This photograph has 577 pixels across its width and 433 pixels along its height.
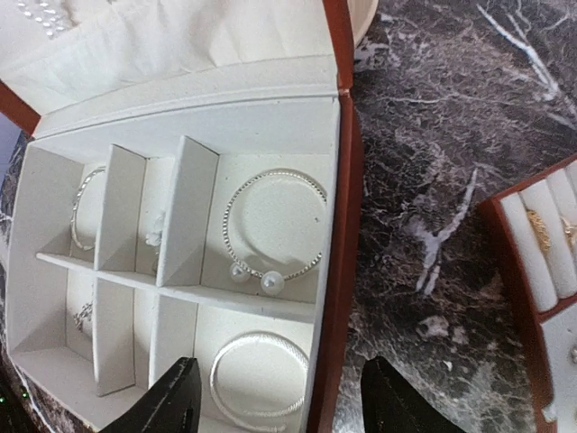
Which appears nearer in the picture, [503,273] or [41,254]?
[503,273]

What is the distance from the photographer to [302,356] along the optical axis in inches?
5.78

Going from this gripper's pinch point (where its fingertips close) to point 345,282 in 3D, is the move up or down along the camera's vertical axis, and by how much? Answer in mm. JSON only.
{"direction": "up", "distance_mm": 26}

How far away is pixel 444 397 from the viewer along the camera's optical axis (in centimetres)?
12.5

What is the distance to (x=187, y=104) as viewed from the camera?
125mm

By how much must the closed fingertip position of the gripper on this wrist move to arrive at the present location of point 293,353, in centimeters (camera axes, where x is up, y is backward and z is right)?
(-1.8, -5.5, 0.6)

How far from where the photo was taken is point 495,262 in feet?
0.421

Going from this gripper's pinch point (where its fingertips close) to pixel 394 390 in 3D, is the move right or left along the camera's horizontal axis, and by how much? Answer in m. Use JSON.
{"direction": "right", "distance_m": 0.030}

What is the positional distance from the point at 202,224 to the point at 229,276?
3.3 centimetres

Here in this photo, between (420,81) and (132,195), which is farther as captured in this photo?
(132,195)

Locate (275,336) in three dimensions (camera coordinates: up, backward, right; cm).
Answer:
(-6.2, -15.4, -0.3)

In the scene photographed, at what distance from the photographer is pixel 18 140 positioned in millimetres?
303

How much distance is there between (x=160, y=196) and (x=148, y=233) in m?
0.025

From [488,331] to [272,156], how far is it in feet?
0.487

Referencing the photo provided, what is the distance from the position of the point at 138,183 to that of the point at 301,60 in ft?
0.444

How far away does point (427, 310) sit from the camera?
136mm

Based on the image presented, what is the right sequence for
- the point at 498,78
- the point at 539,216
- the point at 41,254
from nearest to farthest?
1. the point at 539,216
2. the point at 498,78
3. the point at 41,254

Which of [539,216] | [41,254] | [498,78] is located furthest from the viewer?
[41,254]

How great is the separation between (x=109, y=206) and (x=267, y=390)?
140mm

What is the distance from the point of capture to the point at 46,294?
191mm

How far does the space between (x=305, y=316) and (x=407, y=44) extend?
0.165 metres

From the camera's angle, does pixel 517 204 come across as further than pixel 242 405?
No

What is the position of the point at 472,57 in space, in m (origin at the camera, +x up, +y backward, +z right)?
(0.096, -0.144, 0.116)

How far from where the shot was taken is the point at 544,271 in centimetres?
10.1

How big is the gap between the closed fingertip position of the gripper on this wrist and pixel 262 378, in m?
0.068

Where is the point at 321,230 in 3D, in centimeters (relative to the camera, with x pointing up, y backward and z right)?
(-0.7, -15.5, 2.1)

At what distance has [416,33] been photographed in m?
0.158
